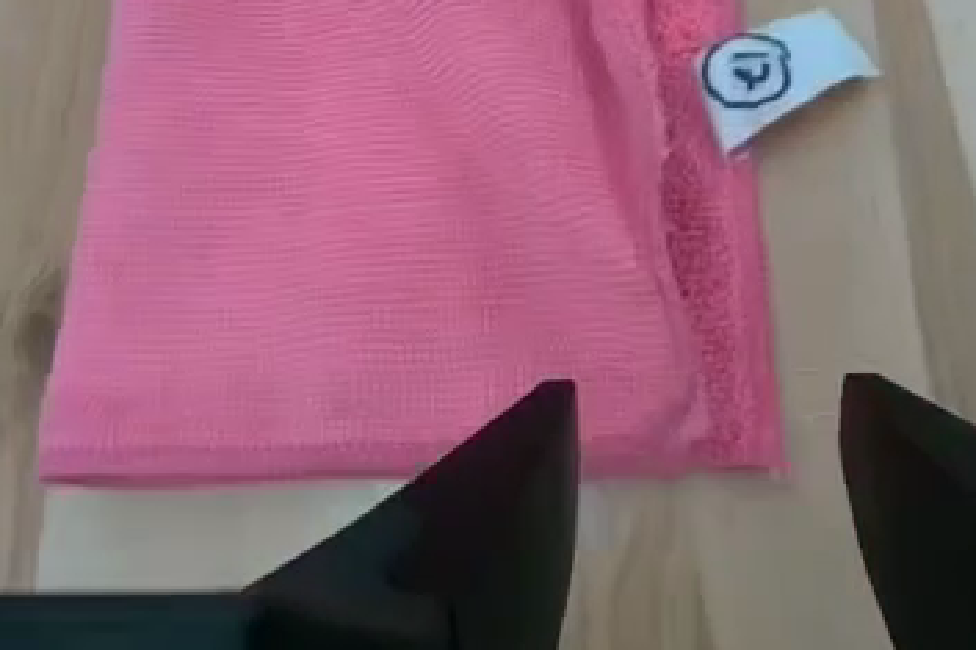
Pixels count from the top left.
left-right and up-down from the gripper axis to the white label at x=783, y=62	0.021 metres to the right, then 0.032 metres up
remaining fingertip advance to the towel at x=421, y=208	0.082 metres
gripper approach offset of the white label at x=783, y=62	0.081 metres
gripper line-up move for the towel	0.052 metres to the left, then 0.002 metres up
